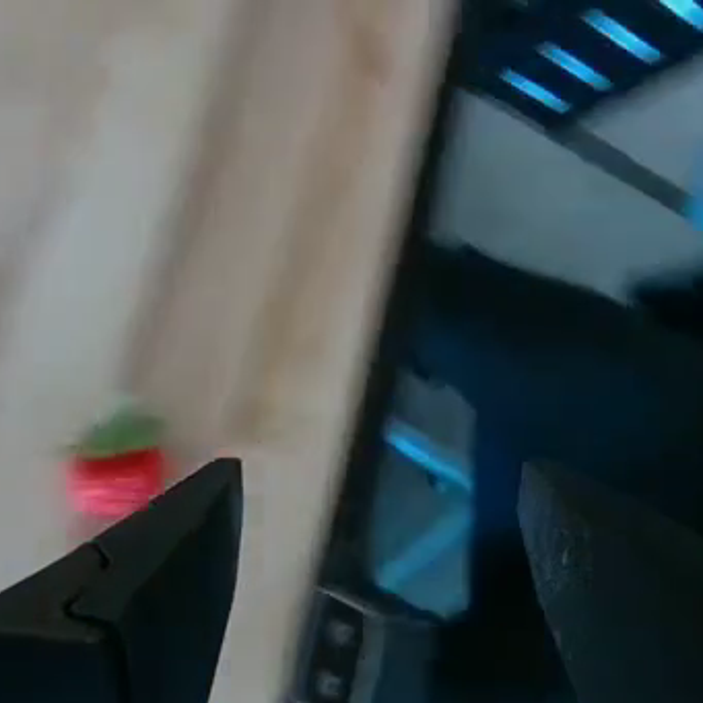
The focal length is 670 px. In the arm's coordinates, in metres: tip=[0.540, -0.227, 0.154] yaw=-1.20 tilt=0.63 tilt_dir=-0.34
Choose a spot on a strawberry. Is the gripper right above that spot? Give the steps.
Strawberry: at (116, 473)
Spot straight below the gripper: (196, 472)
Offset right in the picture ≈ -0.027 m
Offset up in the picture ≈ 0.001 m
Picture right, in the arm's axes = (cos(yaw), sin(yaw)) = (cos(-1.20), sin(-1.20)) = (0.362, -0.932)
Picture up, in the arm's axes = (-sin(yaw), cos(yaw)) = (0.932, 0.362)
Move = offset right · picture right + offset up · picture up = -0.027 · (0.362, -0.932) + 0.001 · (0.932, 0.362) = (-0.009, 0.026) m
Target = tip + move = (0.540, -0.227) + (-0.009, 0.026) = (0.531, -0.201) m
Length of the move = √((-0.009)² + 0.026²) = 0.028 m
Lined up (within 0.02 m)? 0.028 ≥ 0.02, so no
